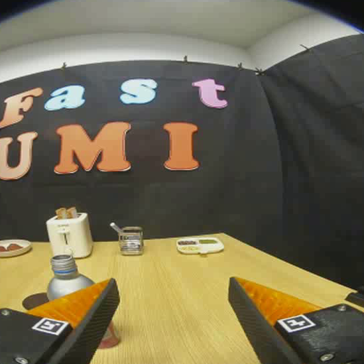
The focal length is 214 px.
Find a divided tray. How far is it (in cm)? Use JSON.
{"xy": [200, 245], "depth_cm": 71.4}
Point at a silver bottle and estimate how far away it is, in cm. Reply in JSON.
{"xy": [65, 279], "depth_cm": 21.3}
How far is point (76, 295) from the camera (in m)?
0.11
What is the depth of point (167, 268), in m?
0.57
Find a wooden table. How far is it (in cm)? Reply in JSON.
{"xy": [174, 317], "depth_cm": 32.6}
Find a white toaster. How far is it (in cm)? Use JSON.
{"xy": [69, 235], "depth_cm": 66.6}
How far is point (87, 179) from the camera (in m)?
0.93
